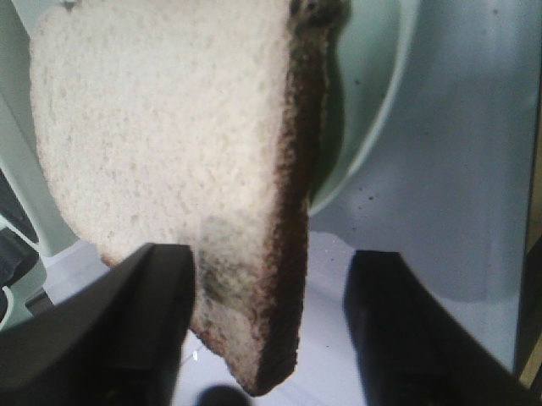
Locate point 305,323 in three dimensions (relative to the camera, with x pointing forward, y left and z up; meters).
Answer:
(0.192, -0.015, -0.064)

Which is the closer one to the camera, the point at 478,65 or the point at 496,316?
the point at 478,65

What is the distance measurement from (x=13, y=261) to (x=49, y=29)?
15.1 cm

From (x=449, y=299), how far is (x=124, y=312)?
0.308ft

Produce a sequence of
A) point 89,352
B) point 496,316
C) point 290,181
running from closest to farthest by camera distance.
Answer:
1. point 89,352
2. point 290,181
3. point 496,316

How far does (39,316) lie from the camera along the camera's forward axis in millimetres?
78

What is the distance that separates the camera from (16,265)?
0.794 ft

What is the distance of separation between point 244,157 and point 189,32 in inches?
1.46

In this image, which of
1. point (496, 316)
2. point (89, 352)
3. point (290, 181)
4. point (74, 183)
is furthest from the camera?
point (74, 183)

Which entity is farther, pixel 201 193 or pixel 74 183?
pixel 74 183

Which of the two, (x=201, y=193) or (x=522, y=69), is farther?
(x=201, y=193)

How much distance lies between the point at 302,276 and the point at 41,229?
156mm

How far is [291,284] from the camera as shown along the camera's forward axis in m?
0.11

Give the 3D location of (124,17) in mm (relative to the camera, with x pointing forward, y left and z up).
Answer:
(128, 45, 51)

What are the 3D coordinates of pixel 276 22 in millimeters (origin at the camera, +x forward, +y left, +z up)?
(90, -1, 35)

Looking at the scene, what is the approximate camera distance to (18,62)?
18.4 cm

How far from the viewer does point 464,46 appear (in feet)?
0.29

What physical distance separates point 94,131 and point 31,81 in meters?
0.05

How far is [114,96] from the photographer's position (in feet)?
0.46

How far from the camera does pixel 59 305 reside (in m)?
0.08

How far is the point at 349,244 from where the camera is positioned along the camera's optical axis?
0.14m

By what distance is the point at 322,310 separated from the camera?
0.18 metres

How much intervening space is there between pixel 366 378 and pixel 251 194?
0.05 meters
